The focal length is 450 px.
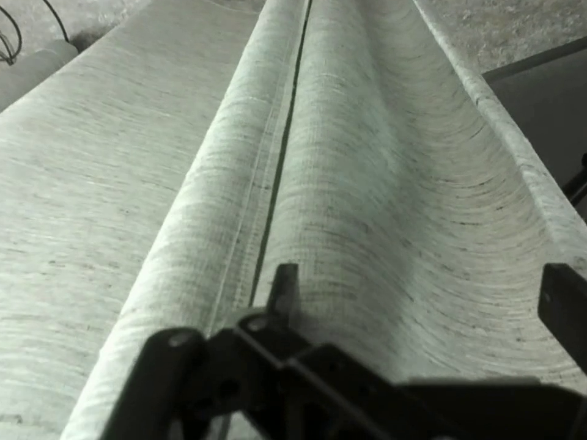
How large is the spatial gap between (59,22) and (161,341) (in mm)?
1516

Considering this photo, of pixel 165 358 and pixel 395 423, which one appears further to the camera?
pixel 165 358

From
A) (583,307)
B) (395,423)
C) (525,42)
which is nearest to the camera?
(395,423)

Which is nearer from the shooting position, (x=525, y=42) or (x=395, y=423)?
(x=395, y=423)

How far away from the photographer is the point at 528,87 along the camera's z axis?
134.2 cm

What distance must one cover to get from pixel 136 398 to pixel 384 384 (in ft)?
0.16

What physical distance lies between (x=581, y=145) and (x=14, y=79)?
1.65 meters

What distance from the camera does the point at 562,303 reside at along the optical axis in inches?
5.43

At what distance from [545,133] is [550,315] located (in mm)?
1514

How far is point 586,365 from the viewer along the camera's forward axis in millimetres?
124

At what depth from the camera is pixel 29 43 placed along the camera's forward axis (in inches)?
54.95

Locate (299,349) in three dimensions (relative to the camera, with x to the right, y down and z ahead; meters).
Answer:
(0.001, 0.029, 0.101)

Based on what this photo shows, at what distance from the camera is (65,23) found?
135.3 centimetres

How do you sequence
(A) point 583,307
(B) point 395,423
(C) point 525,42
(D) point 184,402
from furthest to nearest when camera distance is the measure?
1. (C) point 525,42
2. (A) point 583,307
3. (D) point 184,402
4. (B) point 395,423

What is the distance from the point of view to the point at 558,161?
4.841 feet

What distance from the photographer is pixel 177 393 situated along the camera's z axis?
0.304 feet

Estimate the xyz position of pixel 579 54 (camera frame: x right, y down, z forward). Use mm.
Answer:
(851, -495, 1271)

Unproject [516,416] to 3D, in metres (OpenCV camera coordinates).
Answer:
(0.043, 0.038, 0.083)

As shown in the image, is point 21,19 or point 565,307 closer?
point 565,307

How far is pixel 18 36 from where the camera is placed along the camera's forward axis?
4.552ft

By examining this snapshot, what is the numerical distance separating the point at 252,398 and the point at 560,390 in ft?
0.23

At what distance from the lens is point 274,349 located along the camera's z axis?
0.10 meters
